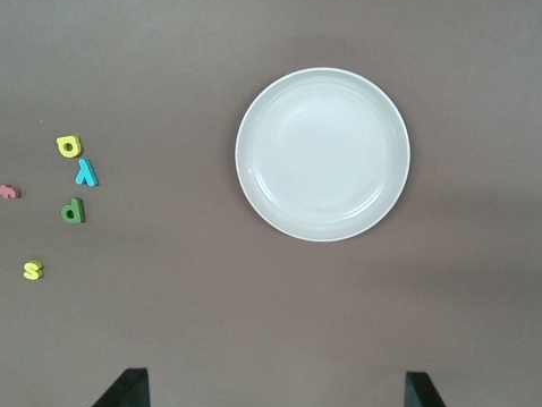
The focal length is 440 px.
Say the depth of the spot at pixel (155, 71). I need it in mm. About 526 mm
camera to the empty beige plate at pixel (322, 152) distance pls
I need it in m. About 0.518 m
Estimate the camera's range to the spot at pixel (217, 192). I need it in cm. About 55.5 cm
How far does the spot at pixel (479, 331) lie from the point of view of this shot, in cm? About 55.5 cm
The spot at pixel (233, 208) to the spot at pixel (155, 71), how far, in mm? About 182 mm
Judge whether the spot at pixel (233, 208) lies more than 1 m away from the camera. No
